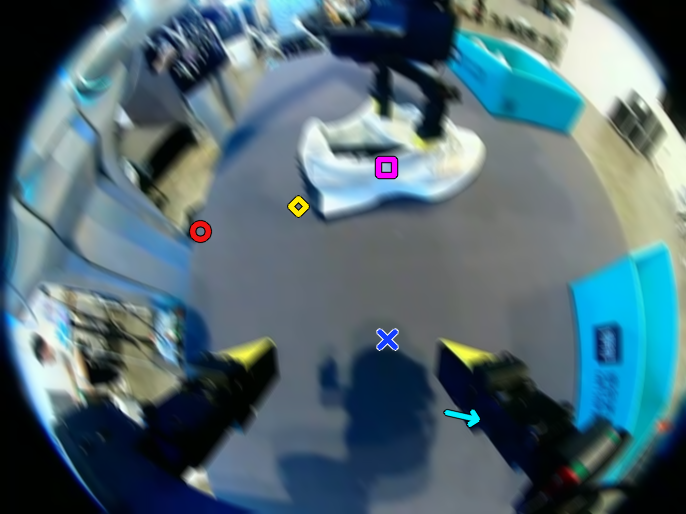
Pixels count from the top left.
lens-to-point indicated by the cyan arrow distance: 6.1 centimeters
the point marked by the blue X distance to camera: 25.9 centimeters
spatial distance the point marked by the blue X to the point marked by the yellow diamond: 23.4 centimeters
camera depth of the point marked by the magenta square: 24.9 centimeters
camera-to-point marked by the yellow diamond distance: 33.4 centimeters
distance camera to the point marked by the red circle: 34.6 centimeters
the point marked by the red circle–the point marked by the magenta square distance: 34.5 centimeters
